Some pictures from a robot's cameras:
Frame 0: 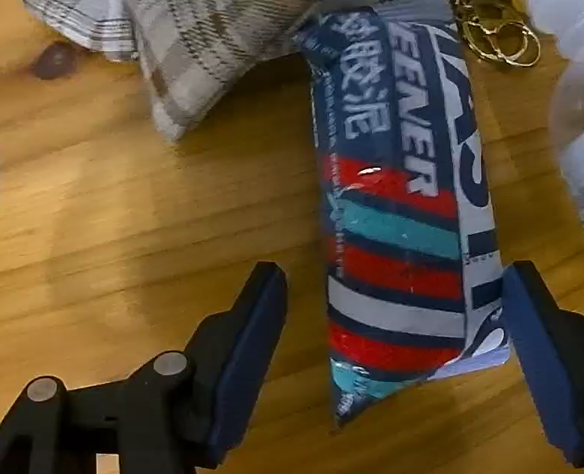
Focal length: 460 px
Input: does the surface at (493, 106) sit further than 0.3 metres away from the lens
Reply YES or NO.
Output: NO
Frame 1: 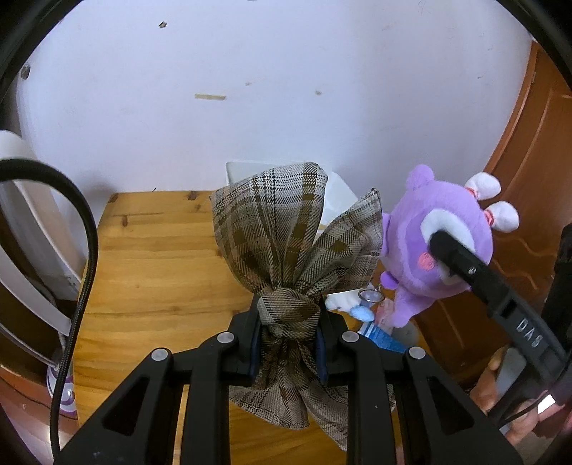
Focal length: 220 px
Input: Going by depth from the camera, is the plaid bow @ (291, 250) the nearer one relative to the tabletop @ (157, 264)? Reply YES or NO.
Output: YES
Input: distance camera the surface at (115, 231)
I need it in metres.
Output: About 0.368 metres
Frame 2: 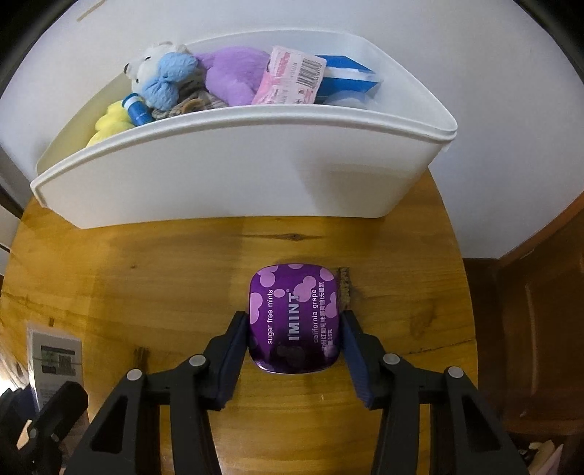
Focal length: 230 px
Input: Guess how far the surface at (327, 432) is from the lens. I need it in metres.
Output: About 0.110 metres
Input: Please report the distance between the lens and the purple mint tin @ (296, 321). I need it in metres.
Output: About 0.101 metres
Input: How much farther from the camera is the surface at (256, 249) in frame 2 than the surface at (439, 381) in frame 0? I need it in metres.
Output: 0.034 metres
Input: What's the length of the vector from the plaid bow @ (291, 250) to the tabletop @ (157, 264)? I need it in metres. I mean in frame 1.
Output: About 0.364 metres
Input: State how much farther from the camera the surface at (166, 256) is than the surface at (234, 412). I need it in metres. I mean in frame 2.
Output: About 0.045 metres
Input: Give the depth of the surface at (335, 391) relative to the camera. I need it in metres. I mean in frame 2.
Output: About 0.123 metres
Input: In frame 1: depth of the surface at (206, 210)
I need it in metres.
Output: About 0.489 metres
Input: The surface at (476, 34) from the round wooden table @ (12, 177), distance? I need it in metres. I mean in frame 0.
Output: About 0.169 metres
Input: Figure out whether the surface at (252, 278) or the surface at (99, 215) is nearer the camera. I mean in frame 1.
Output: The surface at (252, 278)
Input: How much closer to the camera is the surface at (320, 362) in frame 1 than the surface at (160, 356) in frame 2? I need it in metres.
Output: 0.054 metres
